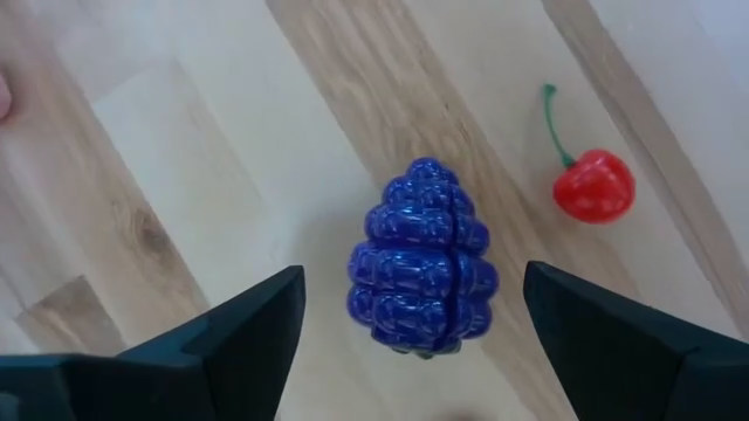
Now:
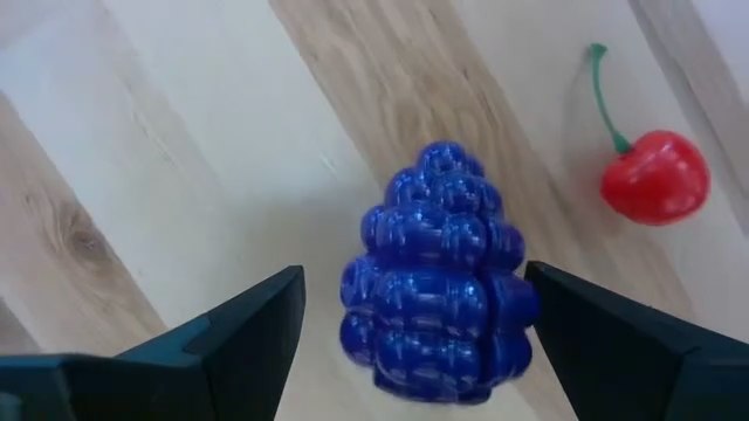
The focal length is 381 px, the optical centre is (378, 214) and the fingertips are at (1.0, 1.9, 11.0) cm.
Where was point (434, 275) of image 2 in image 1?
[416, 254]
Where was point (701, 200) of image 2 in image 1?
[628, 203]
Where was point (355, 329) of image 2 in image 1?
[358, 296]
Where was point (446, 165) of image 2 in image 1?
[427, 175]
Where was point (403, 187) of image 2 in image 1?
[394, 191]
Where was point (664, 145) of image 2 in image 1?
[597, 160]
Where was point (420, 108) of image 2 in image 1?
[412, 133]
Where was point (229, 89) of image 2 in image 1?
[268, 122]
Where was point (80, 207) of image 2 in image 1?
[151, 211]
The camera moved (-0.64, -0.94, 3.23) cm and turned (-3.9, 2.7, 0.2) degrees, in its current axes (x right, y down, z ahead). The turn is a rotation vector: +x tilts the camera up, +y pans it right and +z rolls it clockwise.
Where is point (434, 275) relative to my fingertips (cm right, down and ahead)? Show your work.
Same point in image 1: (416, 254)
Lens distortion: small
With the camera's turn undone = (416, 254) rotated by (3.9, -2.7, -0.2) degrees = (398, 228)
Shift in y = 228 - 275 = -47 px
Pixels from centre = 228 - 214 = 14 px
Depth = (focal length * move down - pixels from centre * move ahead) / shift = (381 * (-0.94) - 14 * 3.23) / (-47) = (-358.14 - 45.22) / (-47) = -403.36 / (-47) = 8.6 cm
Right of the camera = (x - centre x) * depth / focal length = (434 - 378) * 8.6 / 381 = 1.3 cm
Down from the camera = (y - centre y) * depth / focal length = (275 - 214) * 8.6 / 381 = 1.4 cm
From the fingertips = (right, down, depth) - fingertips = (1.3, 1.4, 8.6) - (1.0, 1.9, 11.0) = (0.3, -0.5, -2.4) cm
If I closed now, would that point be between the fingertips? maybe
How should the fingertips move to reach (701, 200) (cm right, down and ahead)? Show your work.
Same point in image 1: (628, 203)
Lens distortion: small
With the camera's turn undone = (628, 203) rotated by (3.9, -2.7, -0.2) degrees = (604, 177)
Shift in x = 604 - 701 = -97 px
Pixels from centre = 604 - 378 = 226 px
Depth = (focal length * move right - pixels from centre * move ahead) / shift = (381 * (-0.64) - 226 * 3.23) / (-97) = (-243.84 - 729.98) / (-97) = -973.82 / (-97) = 10.0 cm
Right of the camera = (x - centre x) * depth / focal length = (701 - 378) * 10.0 / 381 = 8.5 cm
Down from the camera = (y - centre y) * depth / focal length = (200 - 214) * 10.0 / 381 = -0.4 cm
From the fingertips = (right, down, depth) - fingertips = (8.5, -0.4, 10.0) - (1.0, 1.9, 11.0) = (7.5, -2.3, -1.0) cm
If I closed now, would that point be between the fingertips? no
